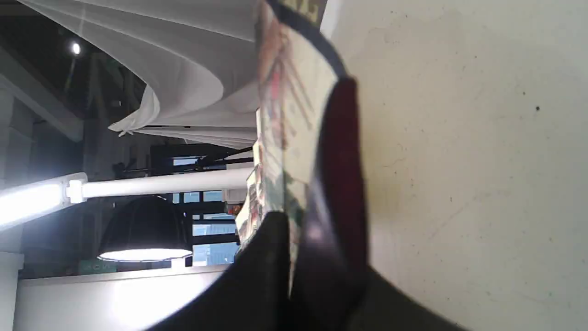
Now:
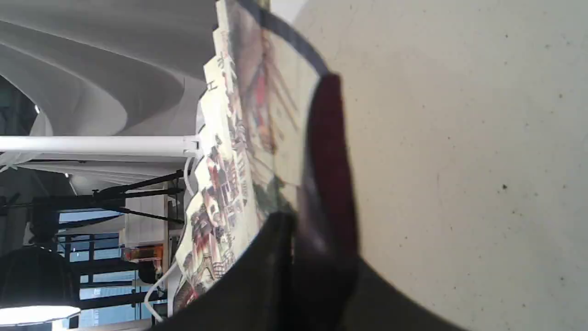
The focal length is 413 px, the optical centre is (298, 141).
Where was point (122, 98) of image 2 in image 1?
[217, 71]
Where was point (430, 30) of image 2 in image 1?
out of view
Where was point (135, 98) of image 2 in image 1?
[229, 70]
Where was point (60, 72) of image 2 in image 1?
[162, 50]
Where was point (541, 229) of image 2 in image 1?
out of view
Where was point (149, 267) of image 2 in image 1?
hidden
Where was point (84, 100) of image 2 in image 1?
[184, 74]
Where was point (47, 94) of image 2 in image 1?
[152, 71]
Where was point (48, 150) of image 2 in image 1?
[144, 192]
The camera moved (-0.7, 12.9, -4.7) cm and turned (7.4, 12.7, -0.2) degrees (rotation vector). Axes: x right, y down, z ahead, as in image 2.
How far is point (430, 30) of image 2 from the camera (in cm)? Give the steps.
Match in image 1: out of view, so can't triangulate
Depth ≈ 17.2 cm
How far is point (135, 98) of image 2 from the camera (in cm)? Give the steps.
Match in image 1: (229, 70)
Lens distortion: small
Without the rotation = (229, 70) rotated by (-7.4, -12.7, 0.2) degrees = (131, 121)
Parallax in y = 121 − 98 = 23 px
Pixels from centre = 121 − 141 = -20 px
Depth = (focal length × move down − pixels from centre × move ahead) ÷ parallax = (413 × 12.9 − (-20) × (-4.7)) ÷ 23 = (5327.7 − 94) ÷ 23 = 5233.7 ÷ 23 = 227.6 cm
